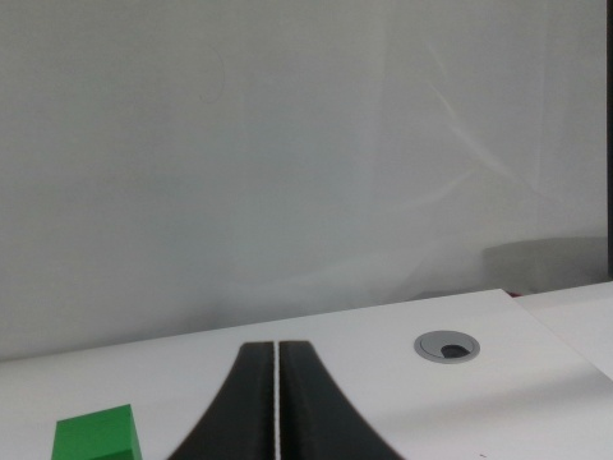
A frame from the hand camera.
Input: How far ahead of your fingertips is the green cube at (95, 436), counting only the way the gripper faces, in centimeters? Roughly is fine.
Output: 19 cm
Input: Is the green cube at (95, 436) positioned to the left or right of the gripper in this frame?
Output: left
